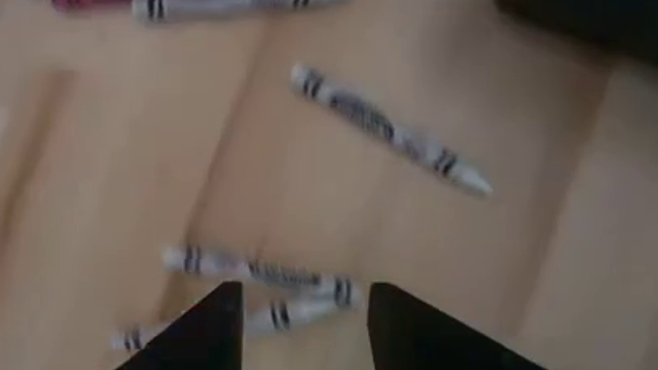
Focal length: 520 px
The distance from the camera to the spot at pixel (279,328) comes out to 20.6 centimeters.
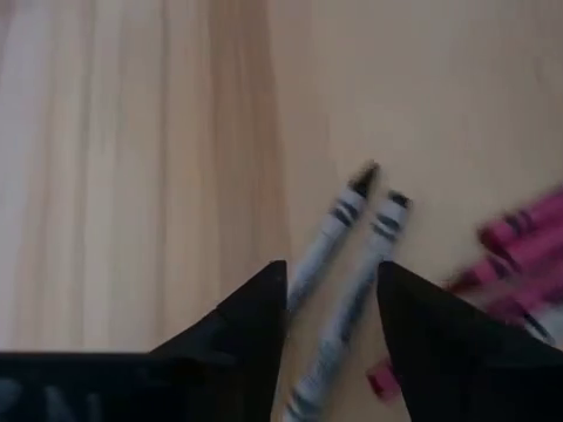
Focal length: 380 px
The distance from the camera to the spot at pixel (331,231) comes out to 12.9 centimeters.
